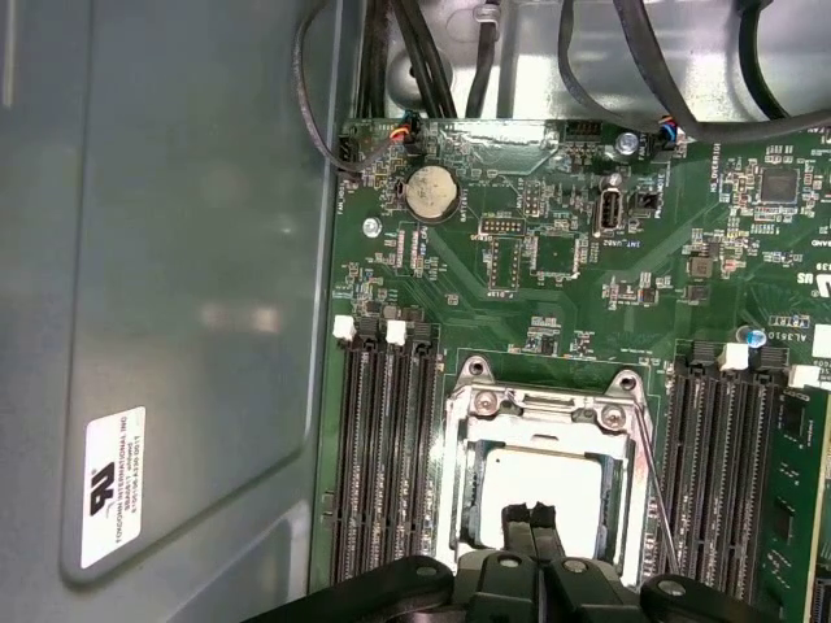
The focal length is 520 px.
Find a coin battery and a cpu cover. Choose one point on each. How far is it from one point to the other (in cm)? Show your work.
Coin battery: at (429, 194), depth ≈ 19.6 cm
Cpu cover: at (545, 482), depth ≈ 18.7 cm
Difference in the image plane ≈ 11.5 cm
Depth difference = 19.6 − 18.7 = 0.9 cm
Total distance = √(difference in the image plane² + depth difference²) = √(11.5² + 0.9²) = 11.5 cm
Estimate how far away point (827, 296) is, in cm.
17.5
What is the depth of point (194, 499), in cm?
13.5
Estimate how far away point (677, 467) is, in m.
0.185
